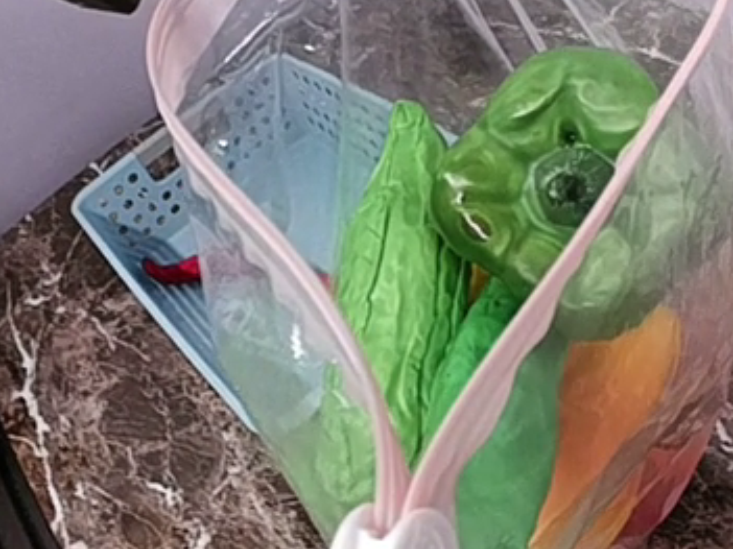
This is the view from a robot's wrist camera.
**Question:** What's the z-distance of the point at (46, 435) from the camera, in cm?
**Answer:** 48.3

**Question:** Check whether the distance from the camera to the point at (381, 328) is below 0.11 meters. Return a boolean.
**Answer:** False

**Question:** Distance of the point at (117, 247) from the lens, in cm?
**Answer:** 51.0

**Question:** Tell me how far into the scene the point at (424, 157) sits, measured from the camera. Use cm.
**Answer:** 21.4

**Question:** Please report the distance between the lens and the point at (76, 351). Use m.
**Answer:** 0.529

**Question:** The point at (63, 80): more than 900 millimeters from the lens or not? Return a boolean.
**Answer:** False

